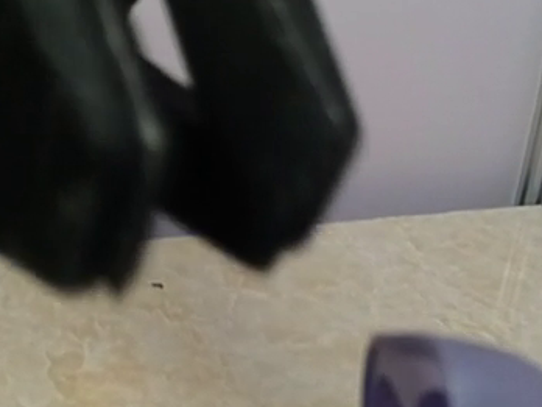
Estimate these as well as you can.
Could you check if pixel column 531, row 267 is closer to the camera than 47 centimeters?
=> No.
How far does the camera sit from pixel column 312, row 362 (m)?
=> 0.601 meters.
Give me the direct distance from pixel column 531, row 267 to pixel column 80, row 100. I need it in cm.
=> 78.1 centimeters.
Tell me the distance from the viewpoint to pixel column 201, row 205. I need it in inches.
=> 3.0 inches.
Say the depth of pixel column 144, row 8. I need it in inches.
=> 28.4 inches.
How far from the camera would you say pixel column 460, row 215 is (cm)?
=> 87.8 centimeters.
